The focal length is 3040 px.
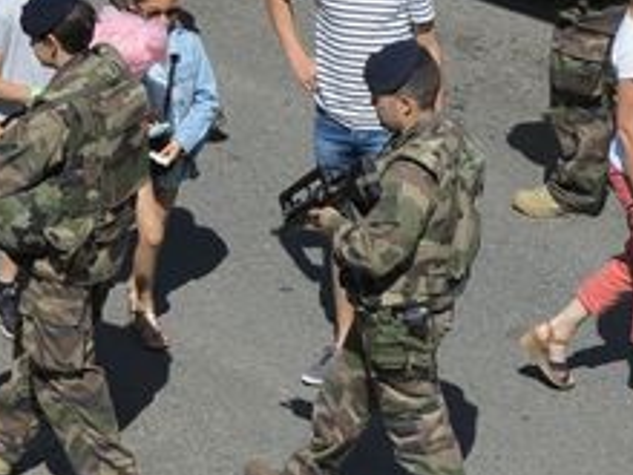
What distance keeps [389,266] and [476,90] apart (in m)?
4.51

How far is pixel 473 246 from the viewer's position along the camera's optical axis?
9.43m

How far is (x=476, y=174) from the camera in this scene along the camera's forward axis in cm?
940

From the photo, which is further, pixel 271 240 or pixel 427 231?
pixel 271 240

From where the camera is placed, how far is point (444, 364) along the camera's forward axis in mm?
11199

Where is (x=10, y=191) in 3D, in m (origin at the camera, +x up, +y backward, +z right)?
(0.14, -9.58, -0.96)

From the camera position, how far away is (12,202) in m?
9.61

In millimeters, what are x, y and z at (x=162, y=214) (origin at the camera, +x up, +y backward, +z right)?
(84, -11187, -562)

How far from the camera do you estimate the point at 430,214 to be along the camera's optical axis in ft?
30.5

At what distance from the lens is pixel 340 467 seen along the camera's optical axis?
10.4 meters

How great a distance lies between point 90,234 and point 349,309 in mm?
950

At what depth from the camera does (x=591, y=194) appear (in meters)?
12.4

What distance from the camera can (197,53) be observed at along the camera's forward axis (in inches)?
431

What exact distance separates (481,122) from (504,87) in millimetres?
461

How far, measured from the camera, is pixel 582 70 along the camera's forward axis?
12.4 m

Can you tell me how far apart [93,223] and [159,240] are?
1.49 metres

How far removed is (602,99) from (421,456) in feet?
10.3

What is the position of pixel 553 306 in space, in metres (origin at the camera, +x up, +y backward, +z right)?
(-0.27, -11.67, 0.91)

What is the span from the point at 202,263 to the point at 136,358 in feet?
2.75
